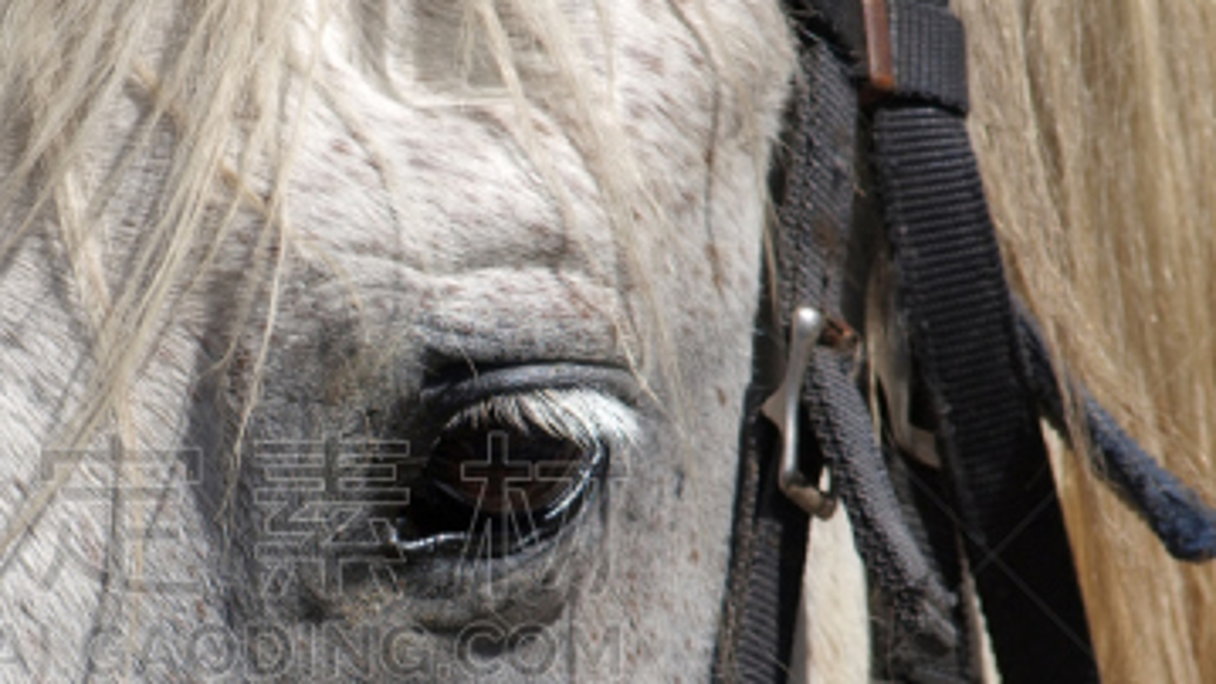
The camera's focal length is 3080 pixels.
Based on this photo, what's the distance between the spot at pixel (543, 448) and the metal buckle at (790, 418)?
6.2 centimeters
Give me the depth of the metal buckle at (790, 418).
55.7 centimeters
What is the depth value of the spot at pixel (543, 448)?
51.9 centimeters
